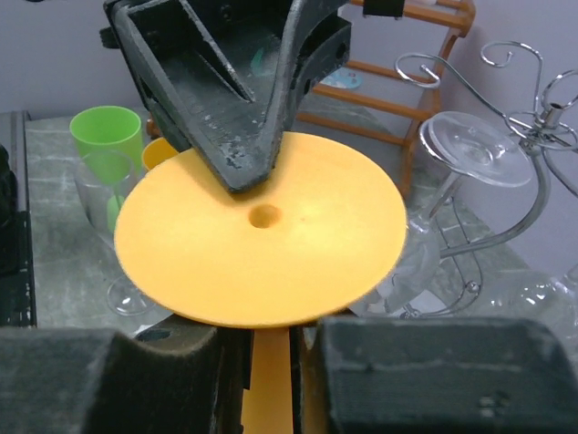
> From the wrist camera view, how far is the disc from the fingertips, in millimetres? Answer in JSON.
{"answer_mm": 52}
